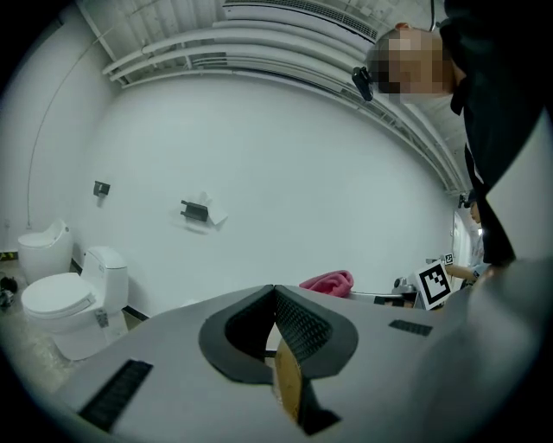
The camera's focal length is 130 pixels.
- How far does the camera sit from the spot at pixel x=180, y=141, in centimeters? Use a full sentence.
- From the viewpoint of this photo, the spot at pixel x=180, y=141 is 78.4 cm away.
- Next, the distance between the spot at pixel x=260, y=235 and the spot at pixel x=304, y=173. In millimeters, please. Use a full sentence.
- The distance separating the spot at pixel x=260, y=235 and the spot at pixel x=304, y=173 is roughly 546 mm.
